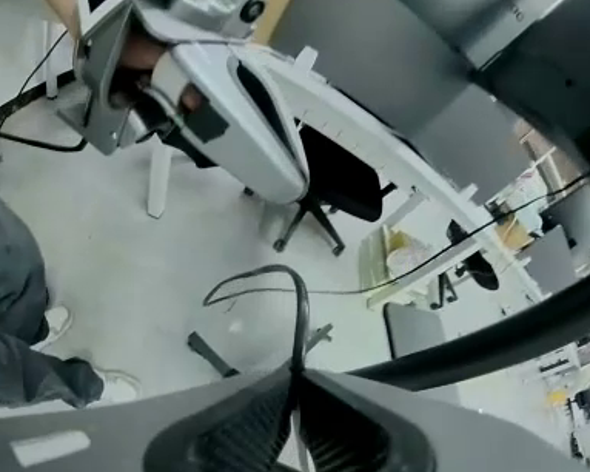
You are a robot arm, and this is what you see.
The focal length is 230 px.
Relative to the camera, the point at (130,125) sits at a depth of 11.7 cm.
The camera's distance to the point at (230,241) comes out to 102.2 cm.
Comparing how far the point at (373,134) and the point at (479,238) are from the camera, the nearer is the point at (373,134).
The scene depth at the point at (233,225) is 107.8 cm.
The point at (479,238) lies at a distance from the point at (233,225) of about 105.9 cm.
